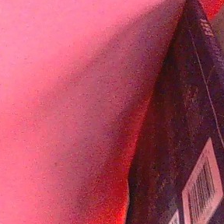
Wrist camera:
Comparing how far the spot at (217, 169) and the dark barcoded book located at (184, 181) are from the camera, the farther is the dark barcoded book located at (184, 181).
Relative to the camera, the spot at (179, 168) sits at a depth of 13 cm.
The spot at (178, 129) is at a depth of 15 cm.
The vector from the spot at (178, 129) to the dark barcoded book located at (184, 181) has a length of 3 cm.
